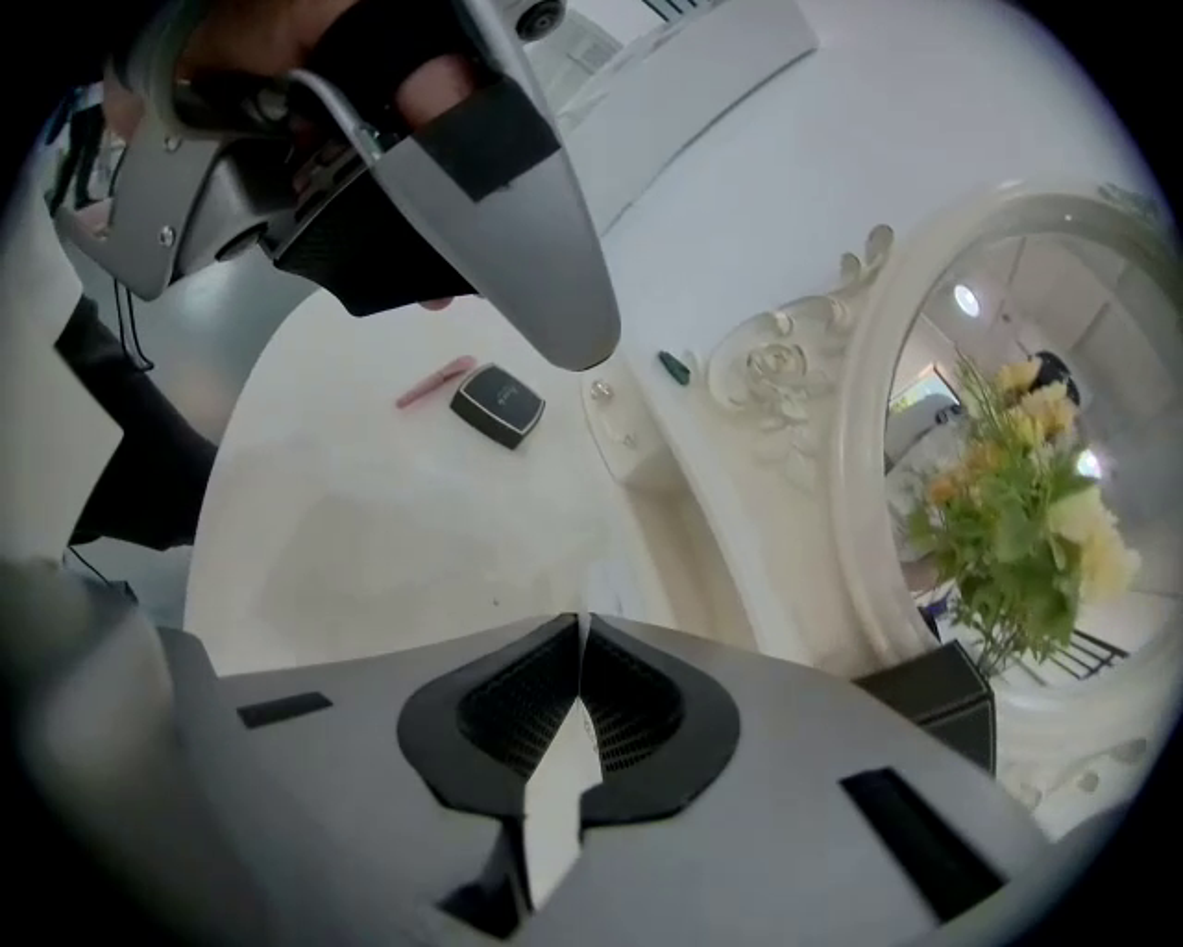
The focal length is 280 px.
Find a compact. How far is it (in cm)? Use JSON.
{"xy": [500, 405], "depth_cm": 21.2}
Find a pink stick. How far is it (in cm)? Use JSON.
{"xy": [439, 381], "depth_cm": 21.0}
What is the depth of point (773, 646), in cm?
14.5
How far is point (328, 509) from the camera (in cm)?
11.7
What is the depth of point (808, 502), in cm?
22.7
